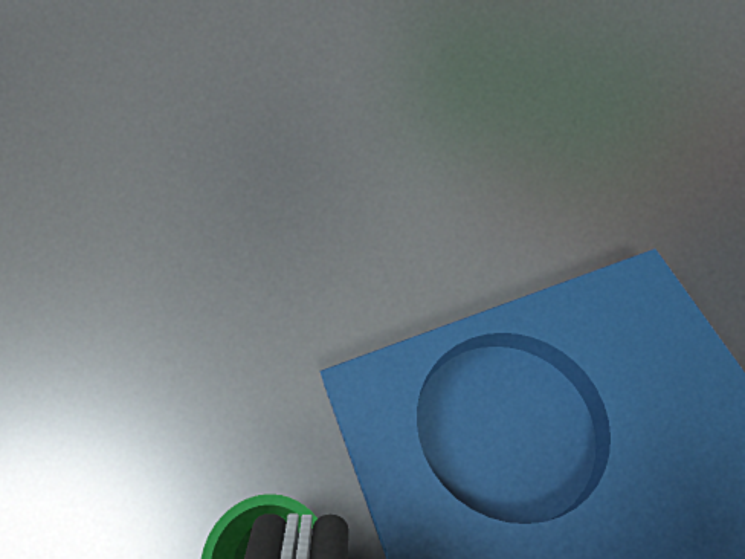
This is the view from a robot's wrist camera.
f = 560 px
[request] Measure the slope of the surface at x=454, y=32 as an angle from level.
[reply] 0°
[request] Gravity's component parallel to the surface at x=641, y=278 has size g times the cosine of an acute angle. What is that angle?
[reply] 90°
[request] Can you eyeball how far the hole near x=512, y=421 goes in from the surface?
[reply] 1.1 centimeters
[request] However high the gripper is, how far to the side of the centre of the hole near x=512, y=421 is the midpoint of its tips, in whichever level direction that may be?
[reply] 6.0 centimeters
